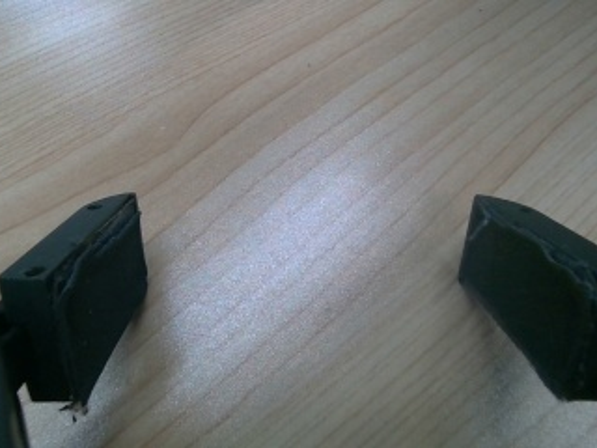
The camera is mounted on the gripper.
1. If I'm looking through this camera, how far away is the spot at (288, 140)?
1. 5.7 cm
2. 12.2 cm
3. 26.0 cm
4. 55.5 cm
2
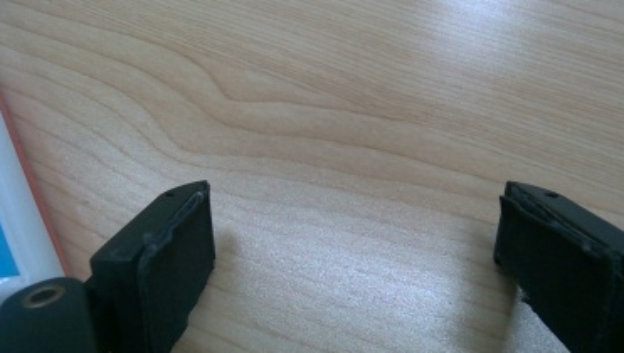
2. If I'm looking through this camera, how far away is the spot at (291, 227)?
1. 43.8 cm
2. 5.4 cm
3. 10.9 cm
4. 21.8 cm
3
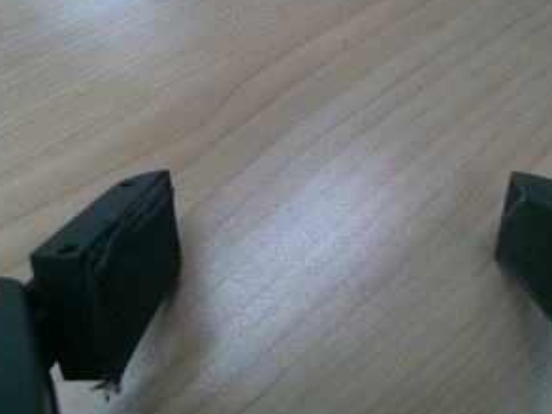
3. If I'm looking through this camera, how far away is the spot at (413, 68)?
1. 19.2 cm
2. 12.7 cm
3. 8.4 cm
2
